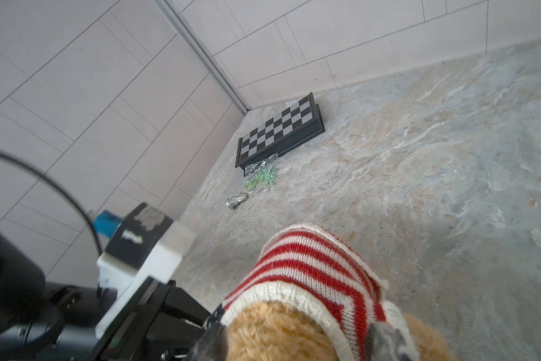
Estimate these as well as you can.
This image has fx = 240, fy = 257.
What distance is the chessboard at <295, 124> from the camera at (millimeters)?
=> about 593 millimeters
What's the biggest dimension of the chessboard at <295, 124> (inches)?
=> about 10.0 inches
